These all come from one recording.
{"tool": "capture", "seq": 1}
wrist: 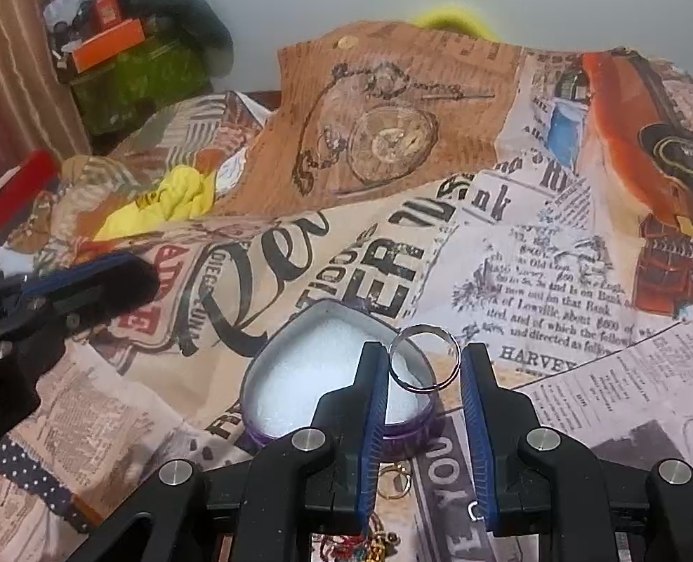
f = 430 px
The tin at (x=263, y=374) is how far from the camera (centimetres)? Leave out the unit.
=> 22.9
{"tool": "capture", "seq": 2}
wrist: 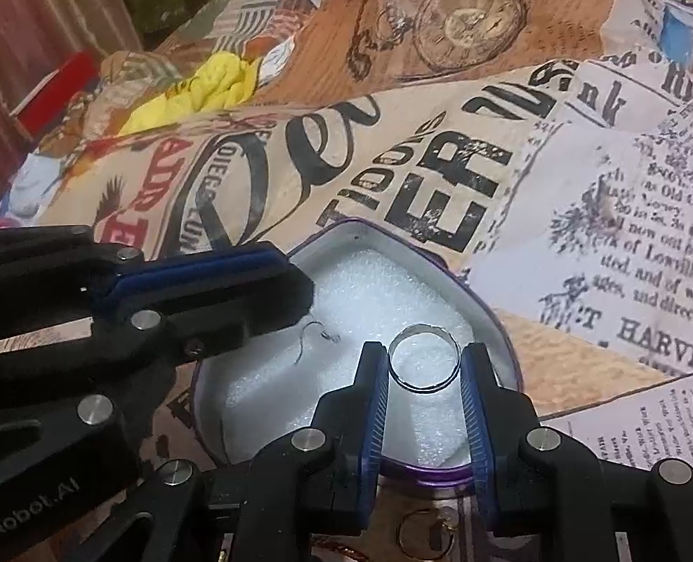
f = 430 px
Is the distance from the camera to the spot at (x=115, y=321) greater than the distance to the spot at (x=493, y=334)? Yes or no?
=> no
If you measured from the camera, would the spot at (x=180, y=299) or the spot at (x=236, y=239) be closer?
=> spot at (x=180, y=299)
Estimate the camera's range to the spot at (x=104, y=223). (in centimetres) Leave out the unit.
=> 26.3
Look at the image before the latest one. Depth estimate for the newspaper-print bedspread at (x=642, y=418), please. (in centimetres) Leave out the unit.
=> 19.1
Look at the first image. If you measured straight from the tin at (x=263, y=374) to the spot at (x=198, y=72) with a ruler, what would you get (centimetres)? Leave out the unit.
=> 175.3
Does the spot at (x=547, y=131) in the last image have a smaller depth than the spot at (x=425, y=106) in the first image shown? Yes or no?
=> yes
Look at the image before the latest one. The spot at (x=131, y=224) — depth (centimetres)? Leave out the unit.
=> 59.1
